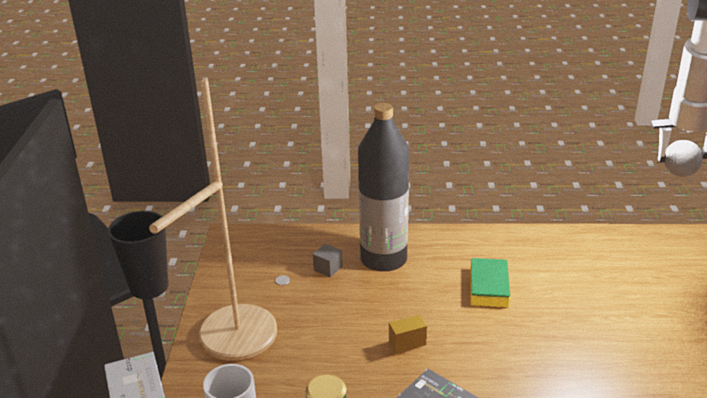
A string stretched from the block near 407,333 to the point at 177,315 would measure 1.54 m.
A string stretched from the bottle near 383,193 to the sponge near 489,282 would measure 0.24 m.
Along the optical axis, the block near 407,333 is offset behind the cup near 141,254 by 0.25 m.
The camera is separated from the sponge near 489,282 by 1.40 m.
From where the picture was taken, the bottle near 383,193 is about 1.39 m away.
